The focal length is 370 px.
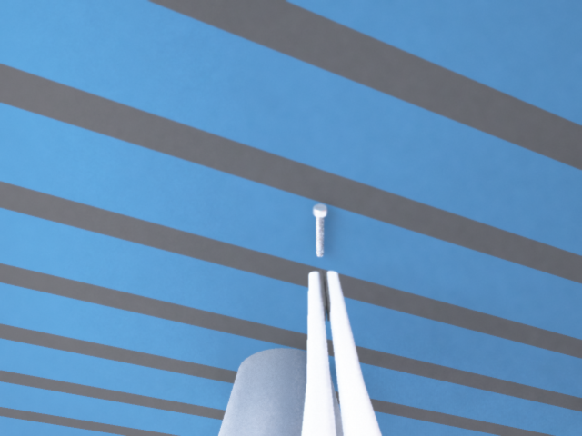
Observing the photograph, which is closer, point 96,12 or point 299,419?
point 96,12

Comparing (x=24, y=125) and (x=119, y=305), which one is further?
(x=119, y=305)

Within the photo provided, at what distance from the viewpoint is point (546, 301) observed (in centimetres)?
18.9

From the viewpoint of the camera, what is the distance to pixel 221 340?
0.683 ft

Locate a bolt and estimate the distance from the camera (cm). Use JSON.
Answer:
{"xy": [319, 214], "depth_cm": 15.0}

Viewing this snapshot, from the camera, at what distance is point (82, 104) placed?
129 millimetres

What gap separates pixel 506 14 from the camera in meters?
0.112

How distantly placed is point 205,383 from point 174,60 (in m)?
0.194

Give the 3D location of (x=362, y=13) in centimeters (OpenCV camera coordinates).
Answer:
(2.2, -6.2, 11.2)

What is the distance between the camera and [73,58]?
0.394 feet

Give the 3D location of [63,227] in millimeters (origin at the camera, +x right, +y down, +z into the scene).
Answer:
(-99, 4, 161)

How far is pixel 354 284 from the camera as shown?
18.2cm

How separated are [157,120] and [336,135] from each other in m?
0.064

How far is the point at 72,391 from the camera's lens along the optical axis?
241 mm

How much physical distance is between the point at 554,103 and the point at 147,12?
0.449 ft

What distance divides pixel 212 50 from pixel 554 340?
228 millimetres

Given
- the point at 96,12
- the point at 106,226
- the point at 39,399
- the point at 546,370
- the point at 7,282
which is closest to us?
the point at 96,12

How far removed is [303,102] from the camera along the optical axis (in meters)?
0.129
